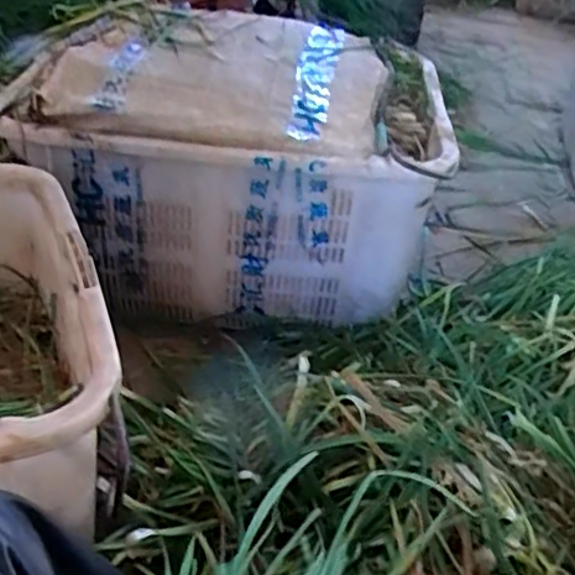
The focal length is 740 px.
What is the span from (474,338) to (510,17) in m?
1.92

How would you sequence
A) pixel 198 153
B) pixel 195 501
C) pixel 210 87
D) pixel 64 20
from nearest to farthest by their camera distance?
1. pixel 195 501
2. pixel 198 153
3. pixel 210 87
4. pixel 64 20

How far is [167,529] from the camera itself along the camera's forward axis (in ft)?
2.42

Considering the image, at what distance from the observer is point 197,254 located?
1.10 m

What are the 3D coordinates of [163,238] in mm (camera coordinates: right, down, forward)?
(-185, -74, 1088)

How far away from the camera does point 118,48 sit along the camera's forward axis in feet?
3.74

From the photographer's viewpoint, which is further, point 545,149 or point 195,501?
point 545,149

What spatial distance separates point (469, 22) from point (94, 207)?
189.1 cm

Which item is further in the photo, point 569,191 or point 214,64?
point 569,191

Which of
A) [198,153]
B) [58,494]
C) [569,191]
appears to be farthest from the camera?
[569,191]

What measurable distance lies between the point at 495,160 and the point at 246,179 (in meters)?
0.95

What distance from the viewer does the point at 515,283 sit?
1.12 meters

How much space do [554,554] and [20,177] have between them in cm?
72.6

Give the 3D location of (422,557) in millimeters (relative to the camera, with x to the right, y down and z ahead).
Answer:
(126, 253, 707)

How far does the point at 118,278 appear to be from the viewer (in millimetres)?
1151

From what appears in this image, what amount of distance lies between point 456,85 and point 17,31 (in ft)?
4.37

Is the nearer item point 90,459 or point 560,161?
point 90,459

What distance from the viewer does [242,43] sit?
115.8cm

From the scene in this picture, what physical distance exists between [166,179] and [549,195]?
982 mm

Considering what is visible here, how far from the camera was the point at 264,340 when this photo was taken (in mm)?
1167

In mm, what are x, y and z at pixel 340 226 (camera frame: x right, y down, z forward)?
(74, -85, 1041)

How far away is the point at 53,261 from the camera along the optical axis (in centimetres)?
94.3

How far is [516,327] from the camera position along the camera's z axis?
0.98 meters
